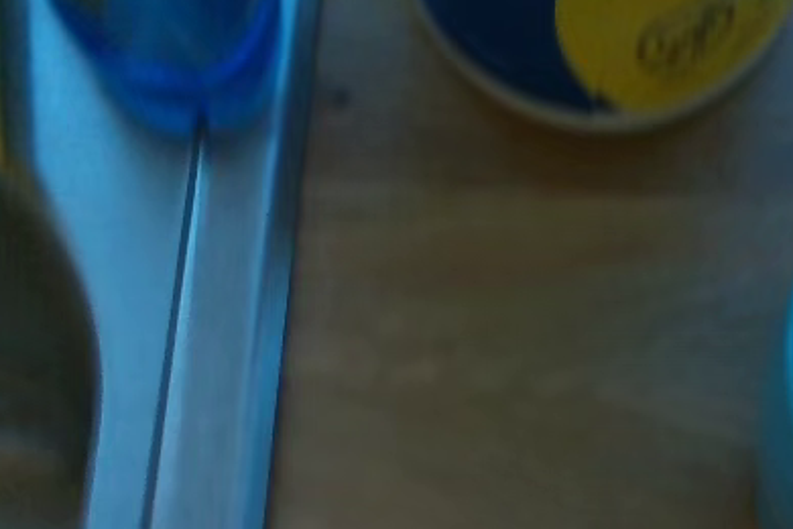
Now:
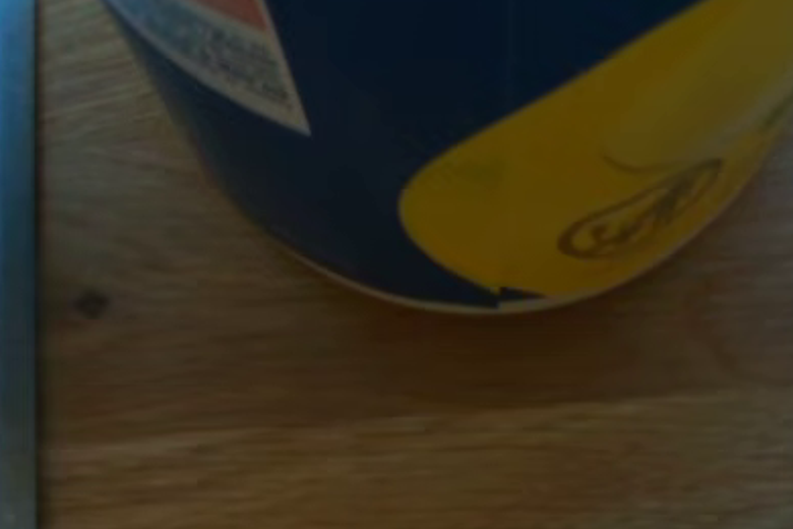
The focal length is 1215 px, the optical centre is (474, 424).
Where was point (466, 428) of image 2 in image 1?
[560, 200]
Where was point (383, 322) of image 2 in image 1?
[516, 133]
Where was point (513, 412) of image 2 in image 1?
[589, 194]
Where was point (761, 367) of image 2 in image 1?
[745, 188]
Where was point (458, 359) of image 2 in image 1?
[560, 160]
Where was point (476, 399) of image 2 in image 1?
[568, 185]
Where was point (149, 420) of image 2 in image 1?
[367, 170]
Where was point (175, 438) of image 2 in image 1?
[382, 183]
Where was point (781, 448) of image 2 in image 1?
[751, 236]
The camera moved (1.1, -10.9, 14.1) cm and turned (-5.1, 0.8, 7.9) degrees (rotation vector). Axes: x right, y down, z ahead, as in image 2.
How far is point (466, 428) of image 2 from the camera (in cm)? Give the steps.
Same point in image 1: (560, 200)
Lens distortion: small
Without the rotation = (560, 200) rotated by (5.1, -0.8, -7.9) degrees = (505, 78)
Parallax in y = 78 - 428 = -350 px
Pixels from centre = 78 - 424 = -346 px
Depth = (focal length × move down - pixels from centre × move ahead) / parallax = (1215 × (-10.9) - (-346) × 14.1) / (-350) = (-13243.5 - (-4878.6)) / (-350) = -8364.9 / (-350) = 23.9 cm
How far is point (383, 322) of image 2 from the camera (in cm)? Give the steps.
Same point in image 1: (516, 133)
Lens distortion: small
Without the rotation = (516, 133) rotated by (5.1, -0.8, -7.9) degrees = (451, 14)
Parallax in y = 14 - 322 = -308 px
Pixels from centre = 14 - 424 = -410 px
Depth = (focal length × move down - pixels from centre × move ahead) / parallax = (1215 × (-10.9) - (-410) × 14.1) / (-308) = (-13243.5 - (-5781)) / (-308) = -7462.5 / (-308) = 24.2 cm
